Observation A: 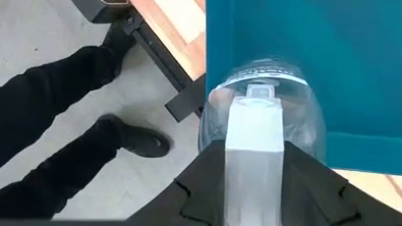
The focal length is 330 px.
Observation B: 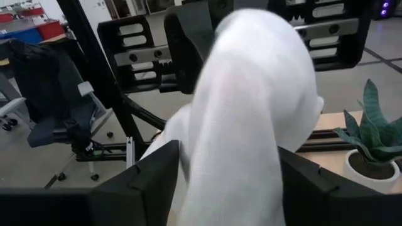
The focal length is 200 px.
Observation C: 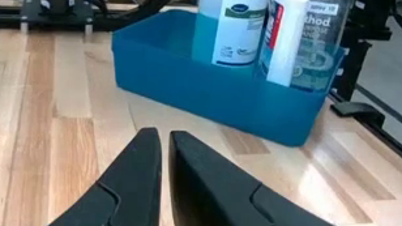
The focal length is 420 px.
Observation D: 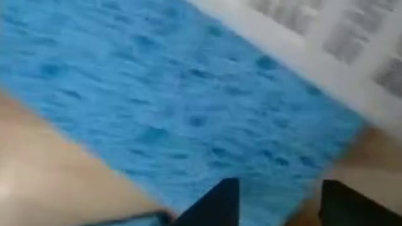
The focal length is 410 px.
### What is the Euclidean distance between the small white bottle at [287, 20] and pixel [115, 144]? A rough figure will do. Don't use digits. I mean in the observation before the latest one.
Twenty-one centimetres

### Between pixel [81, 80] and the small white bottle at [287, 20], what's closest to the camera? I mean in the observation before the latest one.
The small white bottle at [287, 20]

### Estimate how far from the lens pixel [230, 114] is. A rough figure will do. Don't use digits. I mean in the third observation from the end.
Eight centimetres

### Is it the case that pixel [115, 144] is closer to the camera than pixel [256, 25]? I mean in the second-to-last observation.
Yes

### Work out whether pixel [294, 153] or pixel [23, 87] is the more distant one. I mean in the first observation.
Pixel [23, 87]

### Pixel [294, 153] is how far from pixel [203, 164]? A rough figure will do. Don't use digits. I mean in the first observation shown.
Three centimetres

